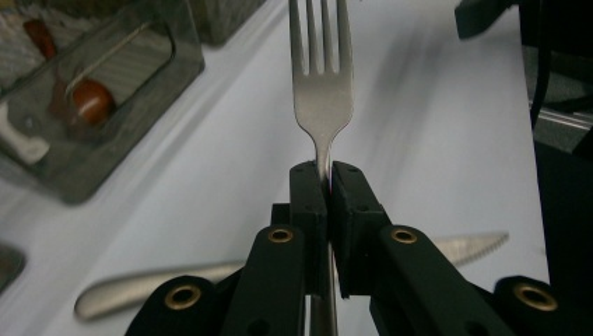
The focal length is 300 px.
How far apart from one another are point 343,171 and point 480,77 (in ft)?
0.737

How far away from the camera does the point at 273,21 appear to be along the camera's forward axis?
30.3 centimetres

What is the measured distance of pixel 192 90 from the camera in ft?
0.792

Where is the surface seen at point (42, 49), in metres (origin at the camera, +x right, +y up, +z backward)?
(-0.212, 0.099, -0.251)

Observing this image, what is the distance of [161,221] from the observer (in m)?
0.176

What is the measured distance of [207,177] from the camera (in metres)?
0.195

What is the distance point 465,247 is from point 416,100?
0.397 feet

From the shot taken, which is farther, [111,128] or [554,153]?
[554,153]

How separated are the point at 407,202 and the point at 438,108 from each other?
0.093 meters

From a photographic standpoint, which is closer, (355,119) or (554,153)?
(355,119)

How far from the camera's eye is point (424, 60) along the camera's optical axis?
0.270 m

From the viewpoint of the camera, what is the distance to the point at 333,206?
0.098 meters

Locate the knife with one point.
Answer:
(211, 275)

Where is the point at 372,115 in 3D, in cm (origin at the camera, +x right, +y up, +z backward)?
(5.8, 4.0, -23.0)

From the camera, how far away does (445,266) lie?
6.1 cm

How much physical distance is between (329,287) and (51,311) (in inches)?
5.86

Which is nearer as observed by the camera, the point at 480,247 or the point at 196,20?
the point at 480,247

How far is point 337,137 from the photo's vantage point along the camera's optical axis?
0.216 meters
